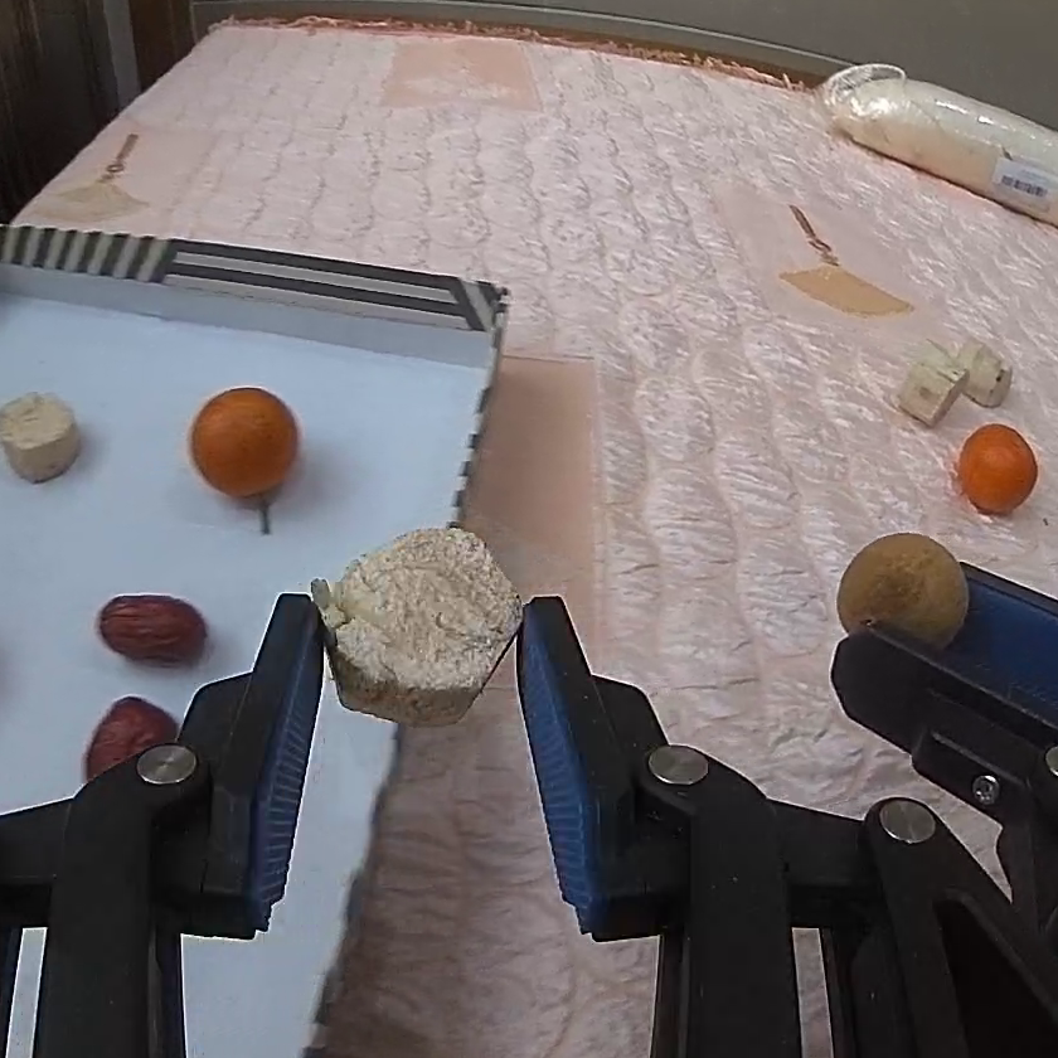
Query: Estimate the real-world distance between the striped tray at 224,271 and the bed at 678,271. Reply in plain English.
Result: Around 8.0 in.
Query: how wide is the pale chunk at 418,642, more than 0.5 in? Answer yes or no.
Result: yes
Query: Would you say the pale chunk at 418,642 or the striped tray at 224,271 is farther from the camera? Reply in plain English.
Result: That's the striped tray.
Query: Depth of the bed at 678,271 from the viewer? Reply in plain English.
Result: Approximately 13.3 in.
